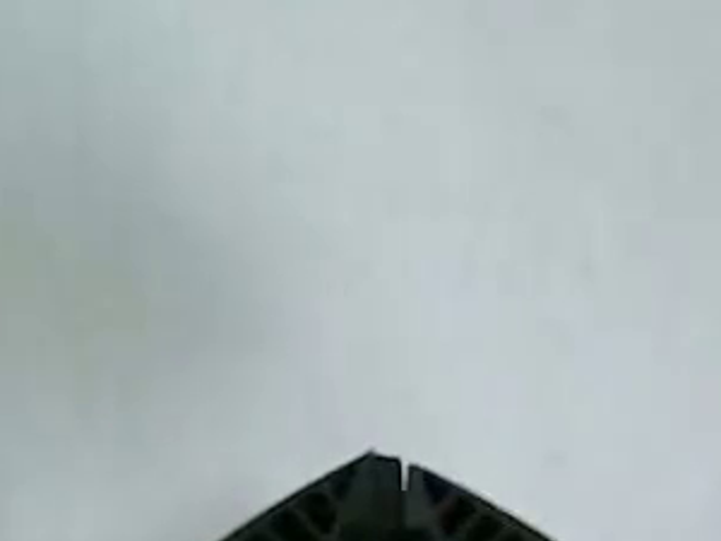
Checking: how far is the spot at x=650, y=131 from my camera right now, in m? I'd estimate 0.162 metres.
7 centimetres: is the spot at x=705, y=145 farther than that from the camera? Yes
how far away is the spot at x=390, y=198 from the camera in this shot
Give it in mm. Estimated at 167 millimetres.
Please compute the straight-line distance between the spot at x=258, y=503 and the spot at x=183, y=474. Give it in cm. My estimate is 1.3 centimetres.
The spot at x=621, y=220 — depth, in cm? Approximately 16.3 centimetres.
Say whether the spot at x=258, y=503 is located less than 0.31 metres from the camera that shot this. Yes
